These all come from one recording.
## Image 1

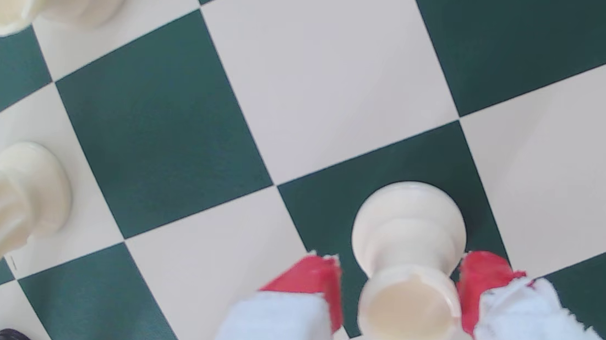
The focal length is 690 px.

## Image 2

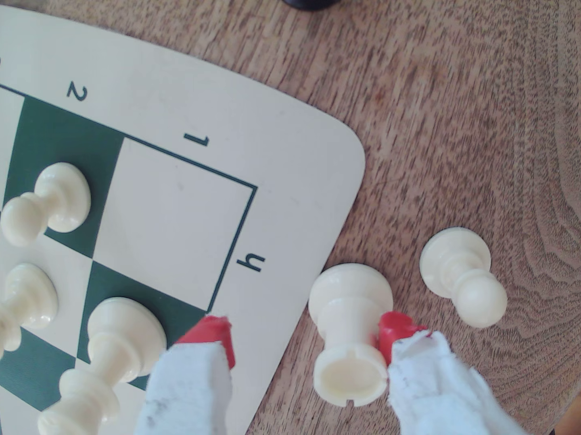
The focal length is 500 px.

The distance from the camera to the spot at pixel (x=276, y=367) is 13.6 centimetres.
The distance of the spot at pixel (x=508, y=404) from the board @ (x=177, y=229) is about 11.6 centimetres.
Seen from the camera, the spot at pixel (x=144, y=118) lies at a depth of 11.7 centimetres.
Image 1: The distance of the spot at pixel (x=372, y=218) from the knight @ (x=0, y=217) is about 7.4 centimetres.
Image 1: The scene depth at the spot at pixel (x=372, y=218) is 12.3 centimetres.
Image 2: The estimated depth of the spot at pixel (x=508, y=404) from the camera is 13.9 centimetres.
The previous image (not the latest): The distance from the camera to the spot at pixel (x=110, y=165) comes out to 13.6 centimetres.
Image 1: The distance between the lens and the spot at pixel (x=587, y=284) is 13.0 centimetres.
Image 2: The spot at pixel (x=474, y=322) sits 9.9 centimetres from the camera.
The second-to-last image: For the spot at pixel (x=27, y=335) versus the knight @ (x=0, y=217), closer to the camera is the knight @ (x=0, y=217).
